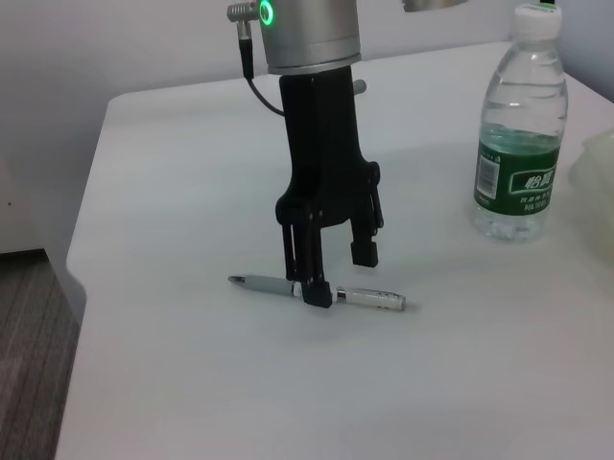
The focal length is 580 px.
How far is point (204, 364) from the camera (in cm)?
39.3
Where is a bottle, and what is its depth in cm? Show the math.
Position in the image: (521, 133)
Opposite edges: (481, 116), (565, 126)
Span in pixels = √((565 - 481)² + (126 - 116)²) = 85 px
Actual span ≈ 6.0 cm
Distance from the camera = focal length · actual span / span in pixels = 580 · 6.0 / 85 = 40.9 cm
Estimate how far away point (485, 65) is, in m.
0.806
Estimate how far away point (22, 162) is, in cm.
83.7
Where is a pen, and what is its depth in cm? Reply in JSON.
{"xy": [369, 298], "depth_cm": 42.4}
